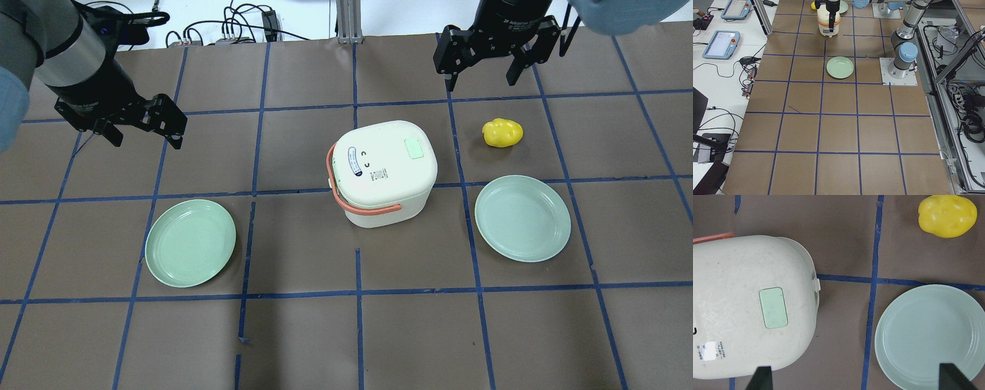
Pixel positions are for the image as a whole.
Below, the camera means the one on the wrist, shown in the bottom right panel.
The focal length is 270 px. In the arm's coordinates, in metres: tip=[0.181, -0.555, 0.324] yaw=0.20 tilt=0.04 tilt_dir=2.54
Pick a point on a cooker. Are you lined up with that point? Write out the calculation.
Cooker: at (732, 306)
Going straight down, the gripper lands at: (845, 291)
Gap right in the picture ≈ -0.127 m
Gap up in the picture ≈ 0.012 m, ignoring height (the point only appears below the landing spot because of the viewpoint)
Picture right, in the arm's axes = (cos(yaw), sin(yaw)) = (cos(0.20), sin(0.20)) = (0.980, 0.199)
Picture up, in the arm's axes = (-sin(yaw), cos(yaw)) = (-0.199, 0.980)
Move = gap right × picture right + gap up × picture up = -0.127 × (0.980, 0.199) + 0.012 × (-0.199, 0.980) = (-0.127, -0.014) m
Target = tip + move = (0.181, -0.555) + (-0.127, -0.014) = (0.054, -0.569) m
Distance to move = √((-0.127)² + (-0.014)²) = 0.128 m
Lined up (within 0.02 m)? 0.128 ≥ 0.02, so no
